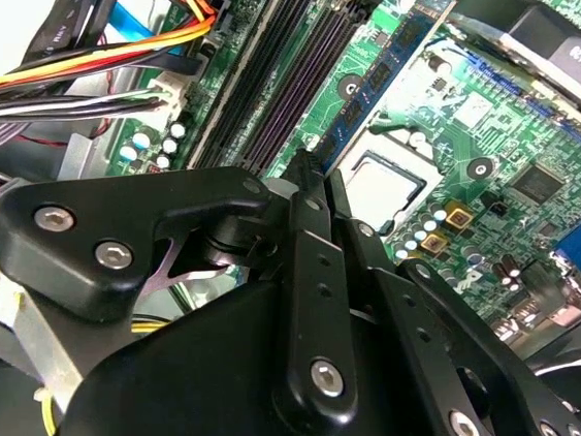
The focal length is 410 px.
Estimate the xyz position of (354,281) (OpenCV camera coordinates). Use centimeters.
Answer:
(1.7, 1.7, 11.3)

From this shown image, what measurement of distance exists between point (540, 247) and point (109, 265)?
8.88 inches

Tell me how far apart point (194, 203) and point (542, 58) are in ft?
0.30

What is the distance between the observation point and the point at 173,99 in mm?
156

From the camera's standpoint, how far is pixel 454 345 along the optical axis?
0.349ft

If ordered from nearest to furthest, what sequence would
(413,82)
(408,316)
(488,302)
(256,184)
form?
(408,316), (256,184), (413,82), (488,302)

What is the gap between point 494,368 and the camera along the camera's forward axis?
0.315 ft

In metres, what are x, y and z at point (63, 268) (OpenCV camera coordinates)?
(-0.038, 0.008, 0.067)

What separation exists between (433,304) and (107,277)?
0.278ft

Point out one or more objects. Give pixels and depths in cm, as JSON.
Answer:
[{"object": "processor", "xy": [393, 183], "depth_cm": 19.6}]

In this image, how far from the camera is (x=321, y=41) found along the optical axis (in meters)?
0.16

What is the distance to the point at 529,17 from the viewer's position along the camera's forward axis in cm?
9.8

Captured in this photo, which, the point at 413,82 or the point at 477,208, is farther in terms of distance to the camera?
the point at 477,208

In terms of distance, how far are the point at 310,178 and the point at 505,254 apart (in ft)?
0.45

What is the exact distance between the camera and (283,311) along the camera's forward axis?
0.269 ft

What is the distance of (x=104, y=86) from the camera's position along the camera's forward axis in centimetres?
18.5

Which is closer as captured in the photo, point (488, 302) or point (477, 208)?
point (477, 208)

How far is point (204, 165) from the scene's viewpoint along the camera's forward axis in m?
0.19
